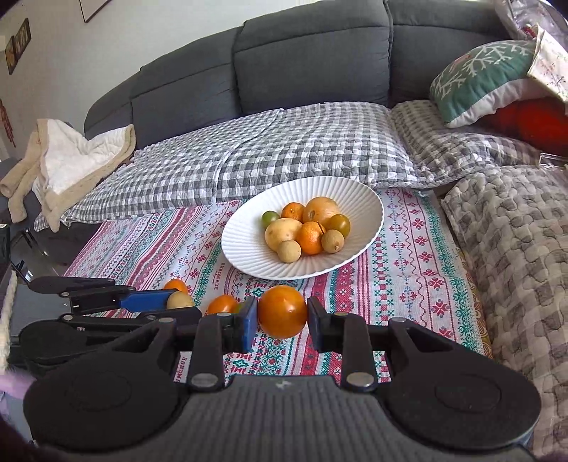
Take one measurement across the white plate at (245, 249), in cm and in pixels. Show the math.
Physical span ≈ 20.6 cm
Edges: (222, 247), (383, 209)
Span in the image = √((383 - 222)² + (247 - 209)²) = 165 px
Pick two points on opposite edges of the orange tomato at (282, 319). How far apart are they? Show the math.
Physical span ≈ 2.9 cm
Edges: (282, 285), (282, 338)
Span in the image = 338 - 285 = 53 px
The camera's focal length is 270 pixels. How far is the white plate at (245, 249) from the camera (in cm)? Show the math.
Distance = focal length · physical span / span in the image = 270 · 20.6 / 165 = 33.7 cm
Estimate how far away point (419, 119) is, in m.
0.532
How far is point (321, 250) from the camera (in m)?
0.310
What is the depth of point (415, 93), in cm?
66.0
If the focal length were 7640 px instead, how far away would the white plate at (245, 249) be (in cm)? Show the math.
Distance = focal length · physical span / span in the image = 7640 · 20.6 / 165 = 953.8 cm
